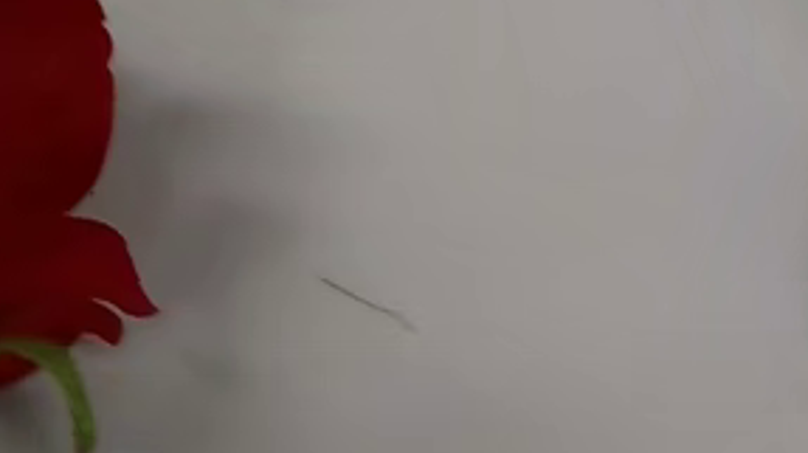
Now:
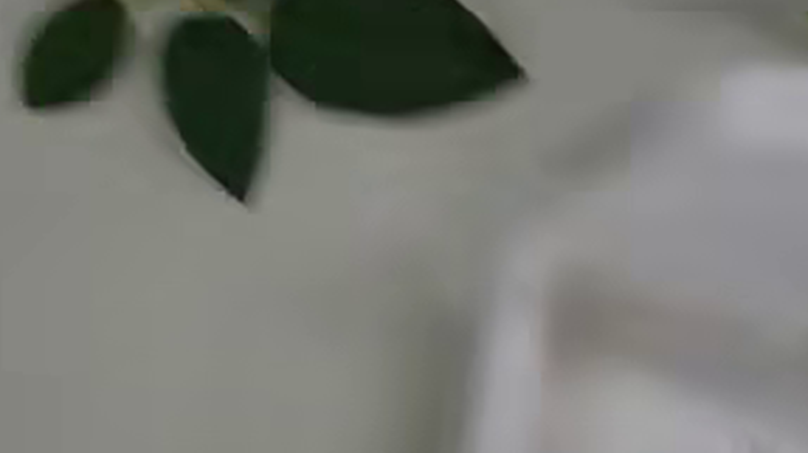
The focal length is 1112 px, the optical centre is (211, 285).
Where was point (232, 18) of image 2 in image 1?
out of view
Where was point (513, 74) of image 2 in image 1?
out of view
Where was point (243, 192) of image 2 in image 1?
out of view
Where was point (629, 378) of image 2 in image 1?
out of view
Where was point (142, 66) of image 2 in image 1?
out of view
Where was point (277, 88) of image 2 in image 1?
out of view
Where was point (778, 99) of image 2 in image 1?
out of view
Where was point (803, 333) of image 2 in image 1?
out of view
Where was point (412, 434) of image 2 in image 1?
out of view
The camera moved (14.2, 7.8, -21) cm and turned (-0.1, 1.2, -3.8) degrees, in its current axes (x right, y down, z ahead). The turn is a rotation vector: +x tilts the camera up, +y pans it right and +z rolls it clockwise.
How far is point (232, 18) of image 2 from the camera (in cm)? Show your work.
Same point in image 1: out of view, so can't triangulate
Estimated depth ≈ 33.4 cm
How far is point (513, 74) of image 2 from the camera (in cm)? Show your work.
Same point in image 1: out of view, so can't triangulate
Estimated depth ≈ 31.3 cm
